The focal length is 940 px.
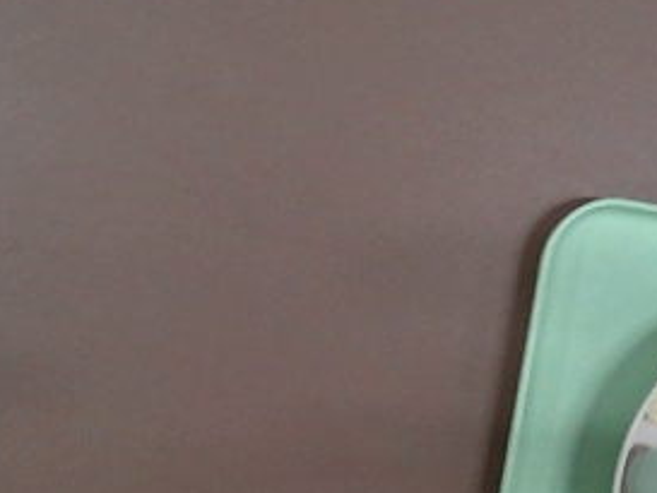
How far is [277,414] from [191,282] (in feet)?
0.241

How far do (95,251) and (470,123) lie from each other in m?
0.179

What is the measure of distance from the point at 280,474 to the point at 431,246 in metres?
0.130

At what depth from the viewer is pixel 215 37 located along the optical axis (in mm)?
423

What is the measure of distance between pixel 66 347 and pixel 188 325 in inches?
2.15

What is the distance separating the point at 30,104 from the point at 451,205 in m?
0.190

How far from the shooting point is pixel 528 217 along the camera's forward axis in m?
0.444

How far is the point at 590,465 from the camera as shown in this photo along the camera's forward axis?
0.453 meters

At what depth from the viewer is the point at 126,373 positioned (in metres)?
0.428

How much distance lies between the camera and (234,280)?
43.1 centimetres

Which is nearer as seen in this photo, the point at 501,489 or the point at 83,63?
the point at 83,63

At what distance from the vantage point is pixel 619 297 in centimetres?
44.8

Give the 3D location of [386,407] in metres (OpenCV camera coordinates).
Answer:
(0.028, 0.078, 0.443)

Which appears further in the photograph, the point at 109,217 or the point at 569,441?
the point at 569,441

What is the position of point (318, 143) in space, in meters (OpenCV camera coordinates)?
(-0.004, -0.046, 0.430)

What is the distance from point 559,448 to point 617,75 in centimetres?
18.3

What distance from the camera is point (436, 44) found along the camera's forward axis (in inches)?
17.05

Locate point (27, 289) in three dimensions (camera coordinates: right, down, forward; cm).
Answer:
(-13.1, 2.0, 42.1)

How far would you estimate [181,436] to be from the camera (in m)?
0.433

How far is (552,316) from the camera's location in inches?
17.52
